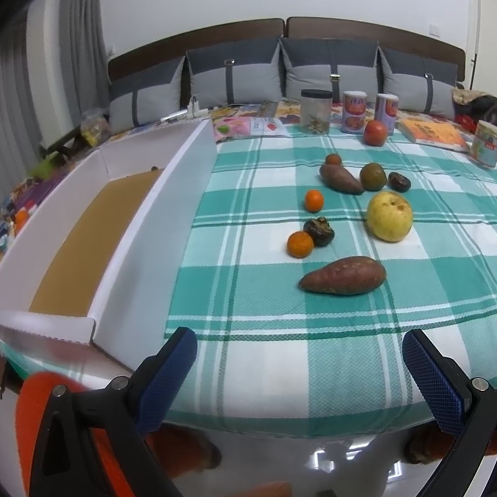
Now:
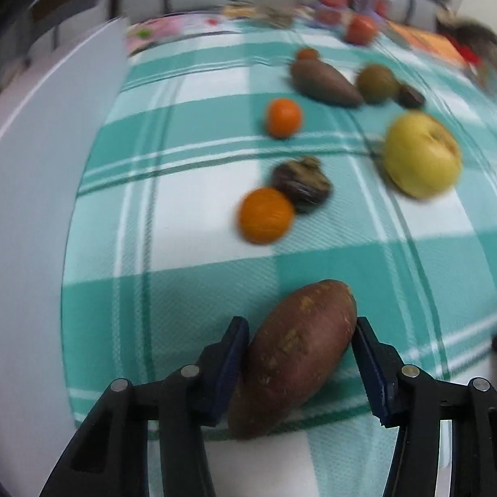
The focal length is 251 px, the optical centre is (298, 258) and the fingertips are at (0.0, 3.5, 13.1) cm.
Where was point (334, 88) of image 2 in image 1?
[345, 183]
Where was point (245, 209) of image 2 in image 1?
[290, 240]
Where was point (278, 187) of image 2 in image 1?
[306, 231]
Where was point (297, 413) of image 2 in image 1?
[304, 330]
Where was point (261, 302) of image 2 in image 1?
[294, 282]
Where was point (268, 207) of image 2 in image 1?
[301, 239]
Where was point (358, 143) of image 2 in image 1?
[356, 214]
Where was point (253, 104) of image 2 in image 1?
[298, 192]
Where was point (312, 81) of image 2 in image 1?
[332, 178]
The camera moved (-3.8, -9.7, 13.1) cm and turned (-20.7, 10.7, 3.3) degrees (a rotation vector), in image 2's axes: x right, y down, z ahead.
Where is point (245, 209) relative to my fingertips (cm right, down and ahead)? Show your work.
Match in image 1: (290, 240)
Lens distortion: small
Without the rotation = (290, 240) rotated by (20.7, -10.7, -3.3) degrees = (234, 142)
Disparity in y = 142 - 209 = -67 px
Pixels from centre = 142 - 258 = -116 px
Depth = (focal length * move down - pixels from centre * move ahead) / disparity = (251 * (-9.7) - (-116) * 13.1) / (-67) = (-2434.7 - (-1519.6)) / (-67) = -915.1 / (-67) = 13.7 cm
Right of the camera = (x - centre x) * depth / focal length = (245 - 298) * 13.7 / 251 = -2.9 cm
Down from the camera = (y - centre y) * depth / focal length = (209 - 258) * 13.7 / 251 = -2.7 cm
From the fingertips = (right, down, depth) - fingertips = (-2.9, -2.7, 13.7) - (0.0, 3.5, 13.1) = (-2.9, -6.2, 0.6) cm
Is that point where the fingertips would close? no
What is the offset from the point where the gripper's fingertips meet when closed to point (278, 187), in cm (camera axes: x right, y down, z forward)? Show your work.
Match in image 1: (306, 231)
Lens distortion: small
Without the rotation = (306, 231) rotated by (20.7, -10.7, -3.3) degrees = (252, 131)
Disparity in y = 131 - 187 = -56 px
Pixels from centre = 131 - 258 = -127 px
Depth = (focal length * move down - pixels from centre * move ahead) / disparity = (251 * (-9.7) - (-127) * 13.1) / (-56) = (-2434.7 - (-1663.7)) / (-56) = -771 / (-56) = 13.8 cm
Right of the camera ≈ -1.1 cm
Down from the camera ≈ -4.1 cm
From the fingertips = (right, down, depth) - fingertips = (-1.1, -4.1, 13.8) - (0.0, 3.5, 13.1) = (-1.1, -7.6, 0.7) cm
Is that point where the fingertips would close? no
